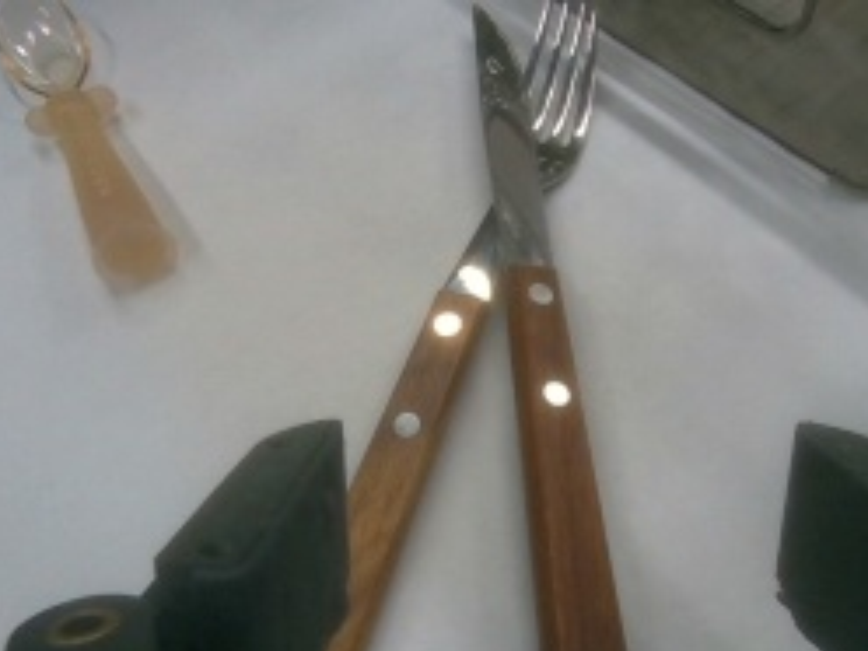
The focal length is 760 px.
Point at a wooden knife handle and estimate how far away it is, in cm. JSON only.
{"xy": [582, 635], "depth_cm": 14.2}
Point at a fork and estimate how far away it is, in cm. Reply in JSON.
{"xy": [400, 453], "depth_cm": 16.2}
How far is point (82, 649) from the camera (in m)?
0.062
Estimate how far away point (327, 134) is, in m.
0.228
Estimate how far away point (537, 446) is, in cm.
16.0
